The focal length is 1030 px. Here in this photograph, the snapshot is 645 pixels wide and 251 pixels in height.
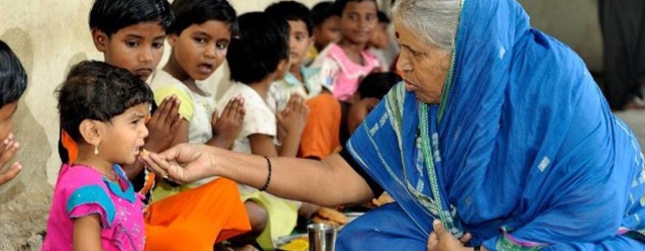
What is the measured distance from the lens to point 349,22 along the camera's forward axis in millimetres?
6417

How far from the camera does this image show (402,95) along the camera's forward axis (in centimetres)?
314

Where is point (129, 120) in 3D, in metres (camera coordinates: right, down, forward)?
(-0.55, -0.01, 2.96)

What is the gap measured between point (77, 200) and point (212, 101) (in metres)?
1.30

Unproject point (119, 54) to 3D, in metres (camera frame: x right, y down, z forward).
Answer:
(-0.69, -0.24, 3.55)

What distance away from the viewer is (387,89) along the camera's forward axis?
543 cm

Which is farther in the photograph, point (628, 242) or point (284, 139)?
point (284, 139)

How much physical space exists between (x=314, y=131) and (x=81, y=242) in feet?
7.65

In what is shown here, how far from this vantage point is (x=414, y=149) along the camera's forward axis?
121 inches

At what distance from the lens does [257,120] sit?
4377mm

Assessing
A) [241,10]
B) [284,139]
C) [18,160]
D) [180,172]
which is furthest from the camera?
[241,10]

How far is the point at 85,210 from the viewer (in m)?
2.87

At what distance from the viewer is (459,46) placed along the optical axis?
9.13 feet

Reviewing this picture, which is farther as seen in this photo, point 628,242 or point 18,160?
point 18,160

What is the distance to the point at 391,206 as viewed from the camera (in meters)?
3.28

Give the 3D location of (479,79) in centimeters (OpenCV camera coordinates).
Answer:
(43, -12, 279)

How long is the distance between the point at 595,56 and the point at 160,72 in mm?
9334

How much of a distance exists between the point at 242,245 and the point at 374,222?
42.1 inches

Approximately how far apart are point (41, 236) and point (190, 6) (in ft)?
3.44

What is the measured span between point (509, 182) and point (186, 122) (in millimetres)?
1324

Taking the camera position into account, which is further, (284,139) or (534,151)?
(284,139)

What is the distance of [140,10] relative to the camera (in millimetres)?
3551

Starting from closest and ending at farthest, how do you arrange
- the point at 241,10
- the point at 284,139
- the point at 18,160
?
the point at 18,160 → the point at 284,139 → the point at 241,10
